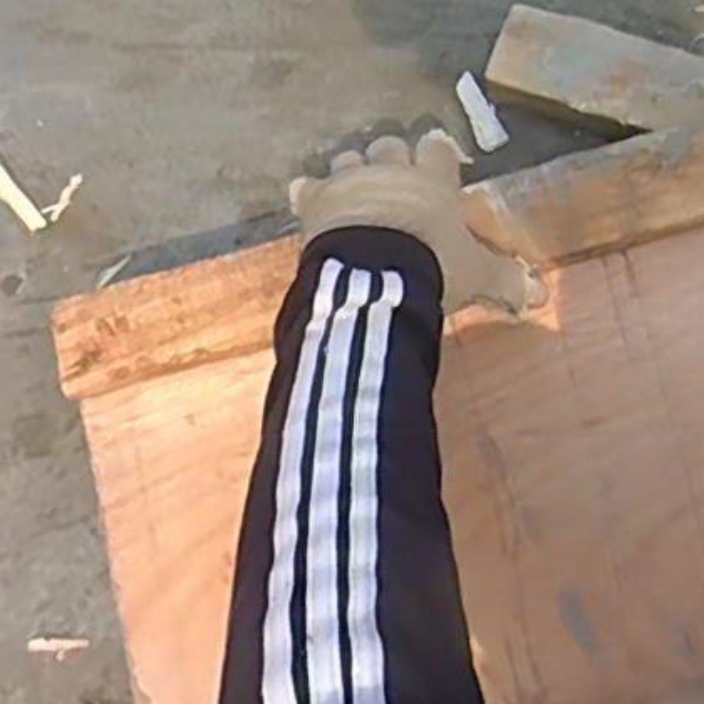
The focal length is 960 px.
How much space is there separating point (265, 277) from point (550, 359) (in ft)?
0.59

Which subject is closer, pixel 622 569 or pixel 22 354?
pixel 622 569

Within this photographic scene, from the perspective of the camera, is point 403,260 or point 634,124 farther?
point 634,124

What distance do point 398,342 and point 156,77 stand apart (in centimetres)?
39.9

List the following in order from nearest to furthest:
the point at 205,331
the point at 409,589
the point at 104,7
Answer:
1. the point at 409,589
2. the point at 205,331
3. the point at 104,7

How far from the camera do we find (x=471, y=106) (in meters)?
0.67

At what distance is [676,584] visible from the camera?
57.3 cm

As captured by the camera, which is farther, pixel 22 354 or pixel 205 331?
pixel 22 354

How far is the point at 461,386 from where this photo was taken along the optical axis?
59.2cm

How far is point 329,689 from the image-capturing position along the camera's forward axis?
27.8 centimetres

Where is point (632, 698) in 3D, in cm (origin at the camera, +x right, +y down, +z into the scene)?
(15.8, 18.8, 56.5)

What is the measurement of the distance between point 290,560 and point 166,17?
528mm

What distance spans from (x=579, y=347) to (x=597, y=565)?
0.12 m

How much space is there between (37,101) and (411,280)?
415 mm

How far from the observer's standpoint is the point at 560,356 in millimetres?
587

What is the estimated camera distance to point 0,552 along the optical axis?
0.65 meters

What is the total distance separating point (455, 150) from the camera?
1.816ft

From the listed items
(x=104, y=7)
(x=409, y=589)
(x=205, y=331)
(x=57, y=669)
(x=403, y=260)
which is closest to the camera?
(x=409, y=589)

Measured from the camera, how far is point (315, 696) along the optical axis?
278mm

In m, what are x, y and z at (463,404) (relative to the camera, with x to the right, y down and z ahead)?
(0.068, 0.030, 0.592)

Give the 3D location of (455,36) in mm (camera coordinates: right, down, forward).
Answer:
(76, -233, 679)

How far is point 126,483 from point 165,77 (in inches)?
11.76

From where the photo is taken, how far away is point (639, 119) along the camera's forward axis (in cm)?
60.8
